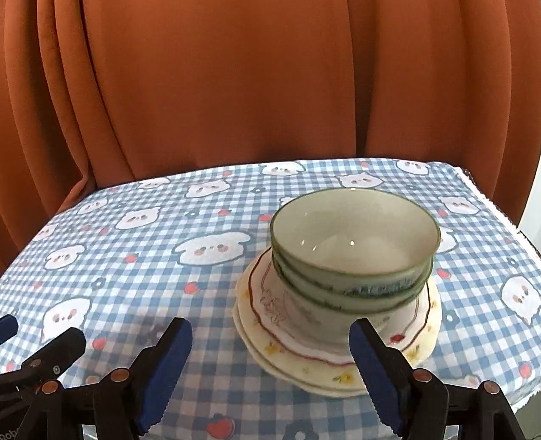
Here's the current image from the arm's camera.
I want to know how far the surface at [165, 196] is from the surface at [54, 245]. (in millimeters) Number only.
296

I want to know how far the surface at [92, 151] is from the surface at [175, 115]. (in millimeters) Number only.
263

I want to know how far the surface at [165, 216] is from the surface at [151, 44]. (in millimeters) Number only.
416

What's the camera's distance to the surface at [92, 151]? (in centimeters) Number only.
58.4

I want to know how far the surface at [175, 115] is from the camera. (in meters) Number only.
0.575

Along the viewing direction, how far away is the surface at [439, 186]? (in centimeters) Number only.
52.3

